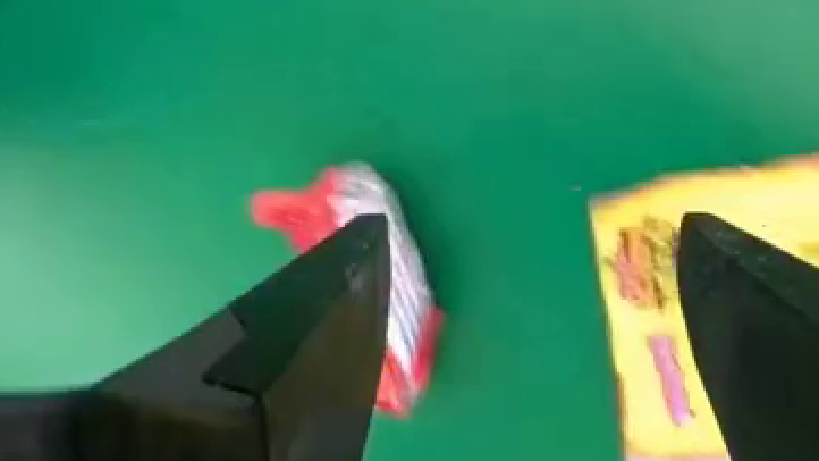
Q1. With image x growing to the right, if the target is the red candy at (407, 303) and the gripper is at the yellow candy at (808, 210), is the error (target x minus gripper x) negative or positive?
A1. negative

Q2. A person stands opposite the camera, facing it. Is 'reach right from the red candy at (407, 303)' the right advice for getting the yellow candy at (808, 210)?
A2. no

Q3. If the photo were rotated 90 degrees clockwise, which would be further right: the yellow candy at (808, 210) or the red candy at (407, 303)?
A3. the yellow candy

